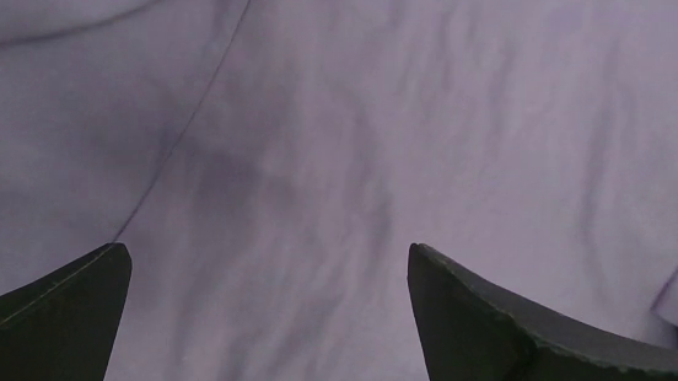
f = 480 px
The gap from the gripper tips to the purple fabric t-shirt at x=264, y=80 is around 7.2 cm.
